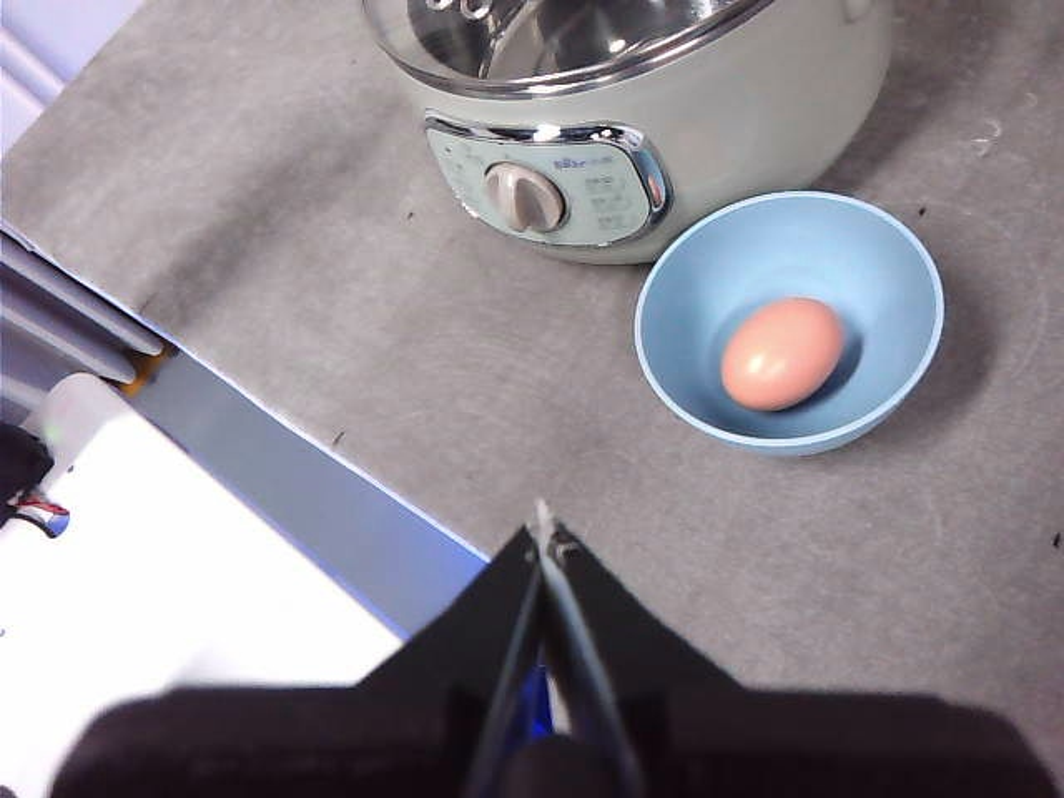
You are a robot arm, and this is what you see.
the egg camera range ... 322 mm.
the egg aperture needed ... 57 mm.
